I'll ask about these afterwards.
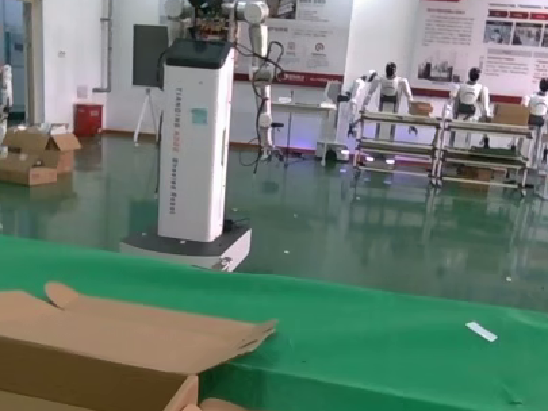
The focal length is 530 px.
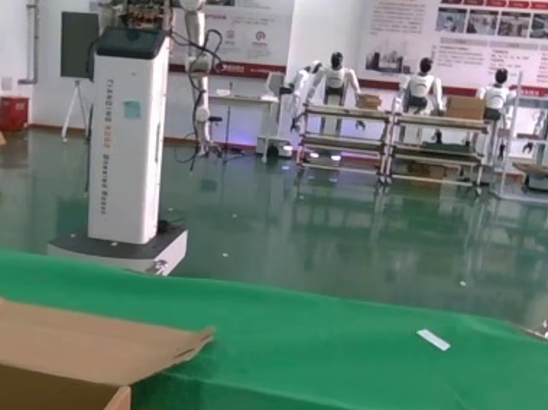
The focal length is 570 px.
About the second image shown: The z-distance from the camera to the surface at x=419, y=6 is 6.4 metres.
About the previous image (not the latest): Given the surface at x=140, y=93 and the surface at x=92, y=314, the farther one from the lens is the surface at x=140, y=93.
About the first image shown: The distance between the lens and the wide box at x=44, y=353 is 0.5 metres.
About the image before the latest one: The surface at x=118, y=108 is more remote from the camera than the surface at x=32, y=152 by 2.2 metres.
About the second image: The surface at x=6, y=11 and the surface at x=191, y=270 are 5.0 metres apart.
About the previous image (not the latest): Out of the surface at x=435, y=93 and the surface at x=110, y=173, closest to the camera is the surface at x=110, y=173.
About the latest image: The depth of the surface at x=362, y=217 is 4.7 metres.
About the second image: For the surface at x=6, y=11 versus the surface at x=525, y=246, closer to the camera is the surface at x=525, y=246.
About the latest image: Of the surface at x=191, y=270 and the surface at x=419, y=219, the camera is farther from the surface at x=419, y=219.
